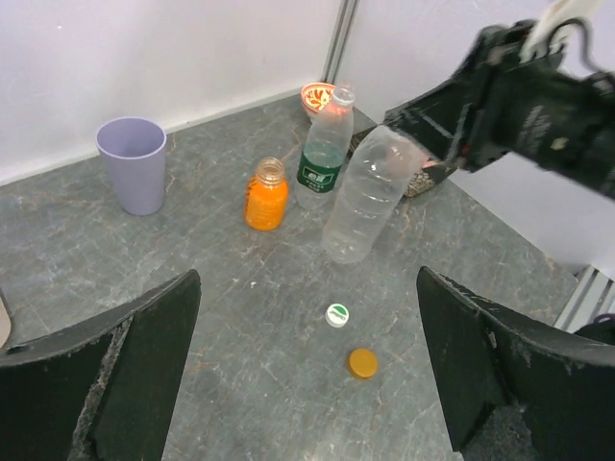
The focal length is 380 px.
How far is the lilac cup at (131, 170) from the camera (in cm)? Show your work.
Actual size: about 14.0 cm
Opposite edges: (131, 117), (131, 213)
Size in pixels = 213 - 117 = 96 px
Depth = focal length * actual size / size in pixels = 380 * 14.0 / 96 = 55.4 cm
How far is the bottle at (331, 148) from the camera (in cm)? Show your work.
Actual size: about 6.1 cm
Opposite edges: (306, 141), (345, 153)
Size in pixels = sqrt((345 - 306)^2 + (153 - 141)^2) = 41 px
Depth = focal length * actual size / size in pixels = 380 * 6.1 / 41 = 56.5 cm
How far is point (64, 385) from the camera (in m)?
0.068
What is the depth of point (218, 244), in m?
0.575
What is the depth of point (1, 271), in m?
0.476
